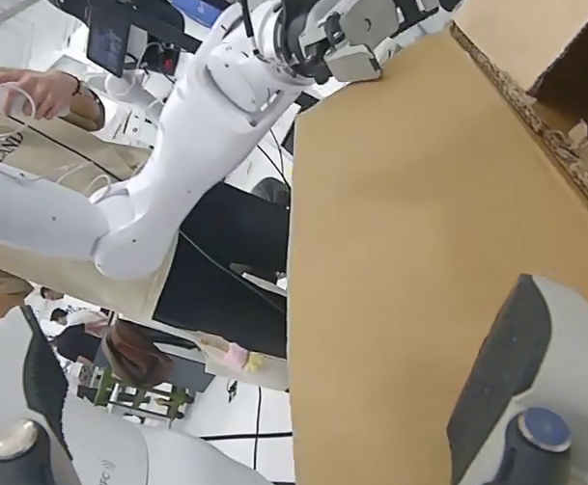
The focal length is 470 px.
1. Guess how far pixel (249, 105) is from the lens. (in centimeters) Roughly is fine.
52 centimeters, roughly.
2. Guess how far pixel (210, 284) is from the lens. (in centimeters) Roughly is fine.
79 centimeters, roughly.
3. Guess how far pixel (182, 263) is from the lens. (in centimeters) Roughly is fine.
77 centimeters, roughly.
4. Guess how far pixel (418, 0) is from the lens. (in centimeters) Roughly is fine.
35 centimeters, roughly.
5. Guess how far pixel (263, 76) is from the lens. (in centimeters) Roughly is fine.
48 centimeters, roughly.
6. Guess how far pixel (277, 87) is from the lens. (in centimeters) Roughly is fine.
49 centimeters, roughly.
